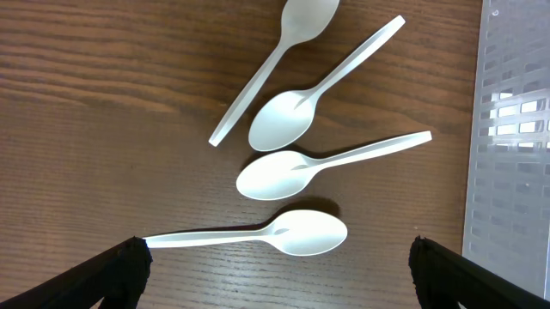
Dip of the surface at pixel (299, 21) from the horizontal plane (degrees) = 10
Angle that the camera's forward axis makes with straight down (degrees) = 2
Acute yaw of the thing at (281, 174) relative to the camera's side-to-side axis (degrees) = 14
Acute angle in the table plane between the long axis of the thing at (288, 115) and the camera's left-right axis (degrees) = 45
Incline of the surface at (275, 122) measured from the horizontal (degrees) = 8
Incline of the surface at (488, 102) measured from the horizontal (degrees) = 83
